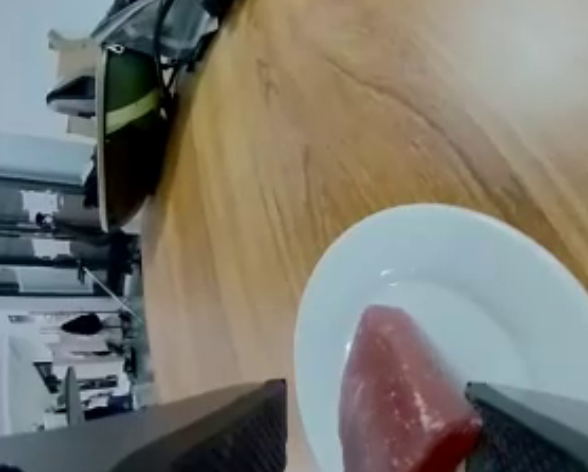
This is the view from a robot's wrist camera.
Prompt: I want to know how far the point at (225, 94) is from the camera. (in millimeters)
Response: Around 350 mm.

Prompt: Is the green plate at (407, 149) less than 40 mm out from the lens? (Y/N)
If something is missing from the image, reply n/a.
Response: n/a

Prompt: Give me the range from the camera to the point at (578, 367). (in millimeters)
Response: Estimated at 61 mm.

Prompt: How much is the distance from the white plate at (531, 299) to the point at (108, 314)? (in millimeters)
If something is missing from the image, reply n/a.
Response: The distance is about 4827 mm.

